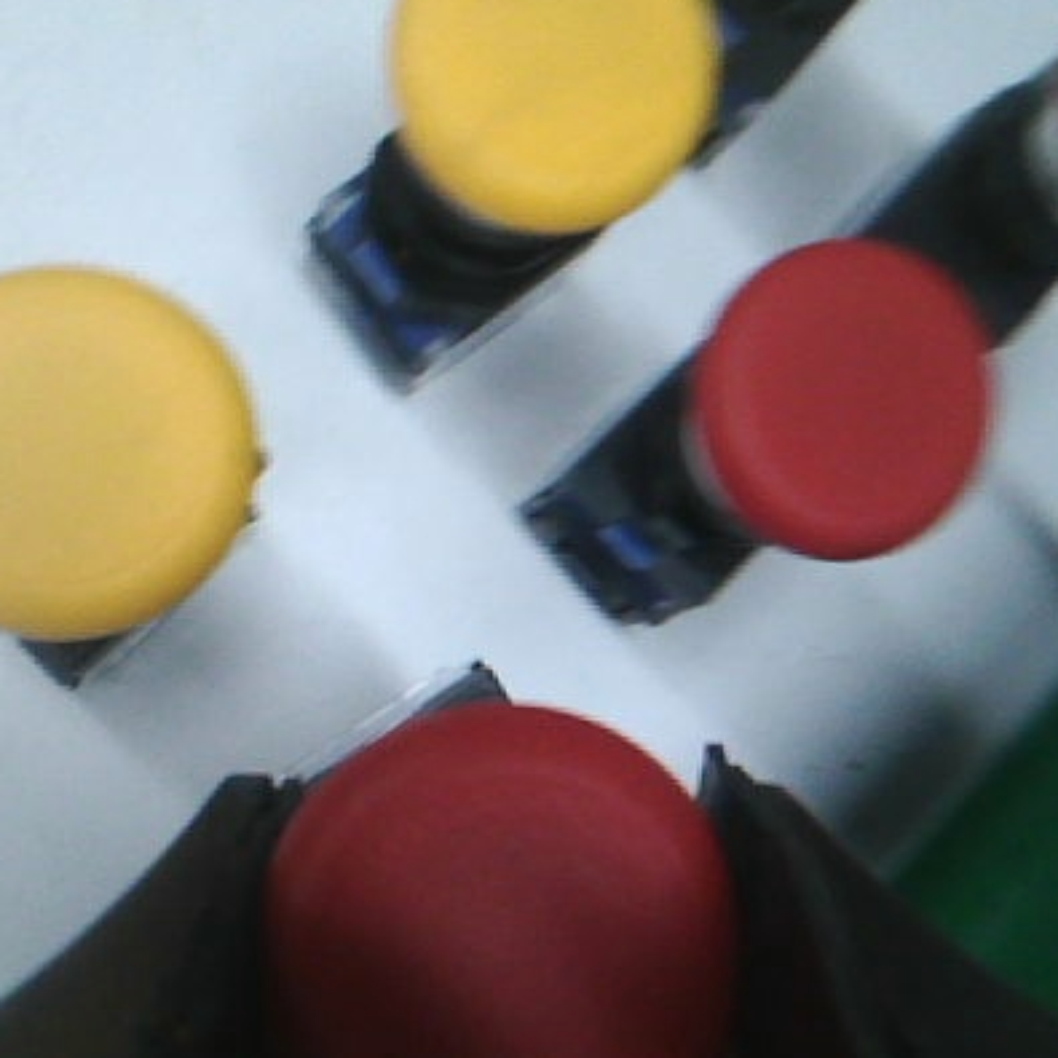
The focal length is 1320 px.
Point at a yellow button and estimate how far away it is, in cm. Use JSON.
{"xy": [60, 435], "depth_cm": 14.0}
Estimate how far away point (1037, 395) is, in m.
0.256
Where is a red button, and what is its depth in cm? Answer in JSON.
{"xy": [502, 925], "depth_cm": 10.1}
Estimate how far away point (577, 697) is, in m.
0.229
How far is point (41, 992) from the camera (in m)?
0.078
